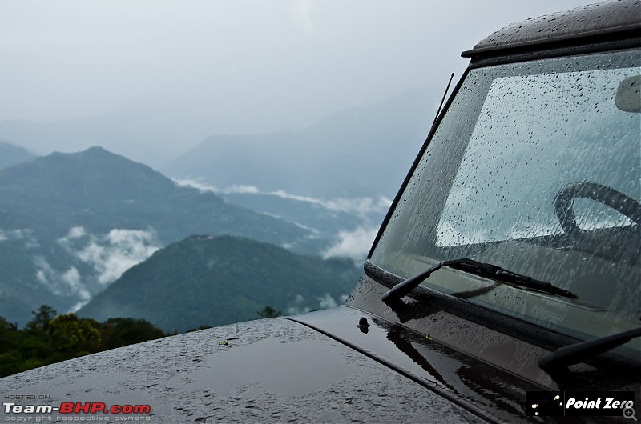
**Not the pixel distance, the real one: how far is the car antenna at pixel (442, 100) from the windshield wiper at pixel (474, 270) (m)? A rough figure will do. Answer in a sentence.**
The direct distance between the car antenna at pixel (442, 100) and the windshield wiper at pixel (474, 270) works out to 0.5 meters.

**How far away does the windshield wiper at pixel (474, 270) sit from the point where this was shot (m)? A rough figure will do. Answer in a sentence.**
The estimated depth of the windshield wiper at pixel (474, 270) from the camera is 2.3 meters.

